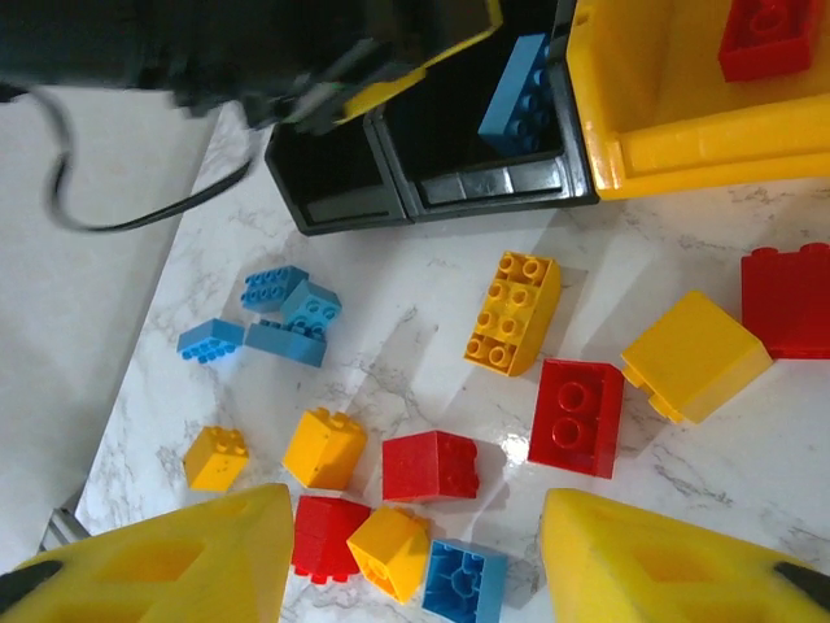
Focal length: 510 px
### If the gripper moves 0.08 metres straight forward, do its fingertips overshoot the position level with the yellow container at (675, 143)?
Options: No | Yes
No

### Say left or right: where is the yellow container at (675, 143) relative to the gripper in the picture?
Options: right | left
right

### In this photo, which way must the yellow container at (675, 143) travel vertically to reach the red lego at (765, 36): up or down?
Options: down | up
up

